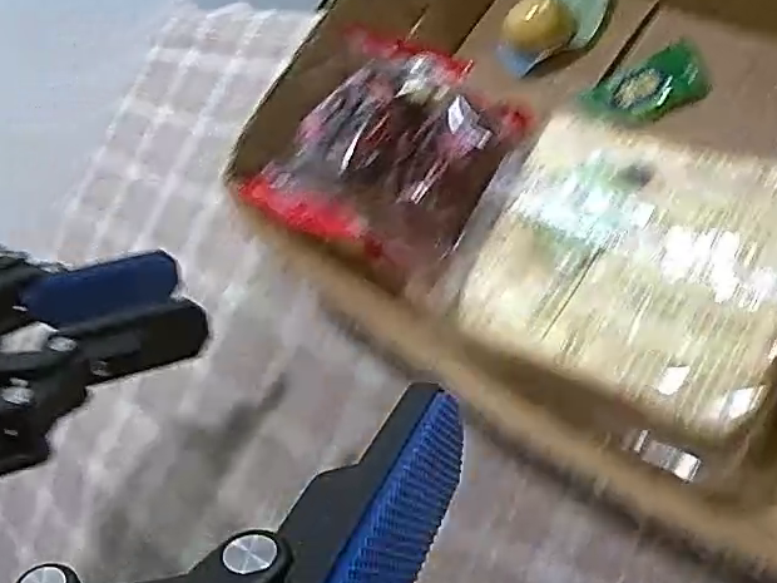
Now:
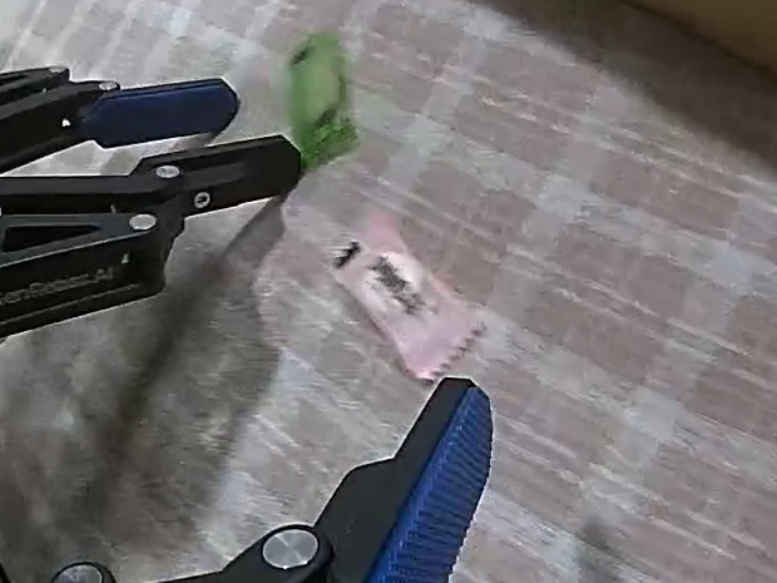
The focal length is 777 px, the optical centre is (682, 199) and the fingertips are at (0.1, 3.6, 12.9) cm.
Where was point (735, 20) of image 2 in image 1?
[521, 427]
